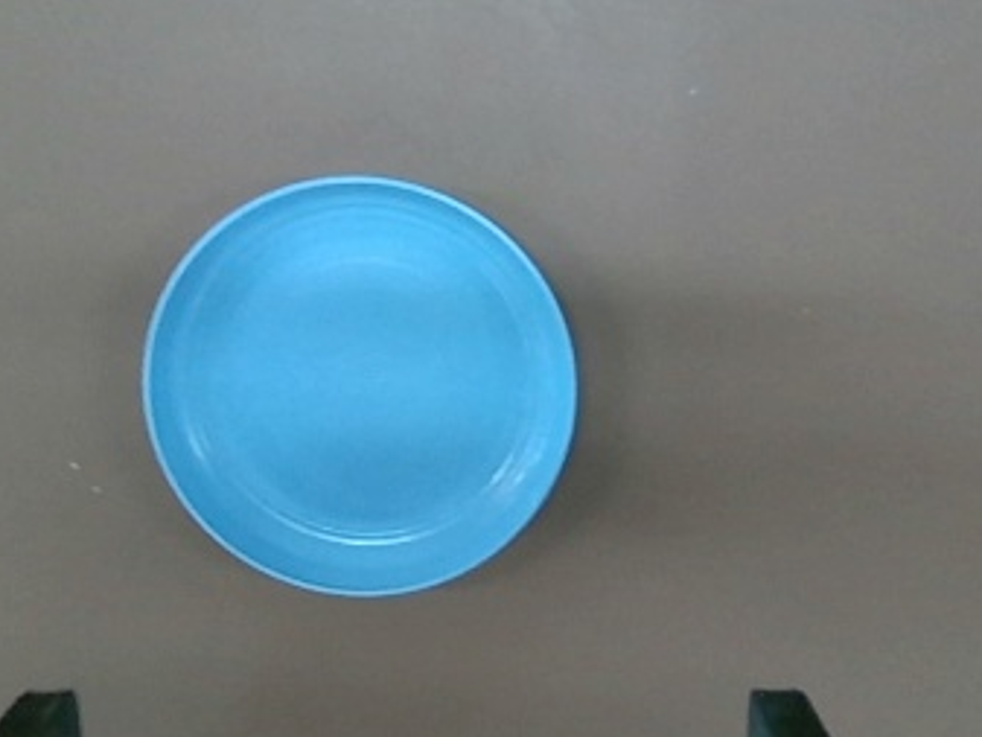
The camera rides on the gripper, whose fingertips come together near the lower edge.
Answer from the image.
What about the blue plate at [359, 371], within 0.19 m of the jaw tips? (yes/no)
no
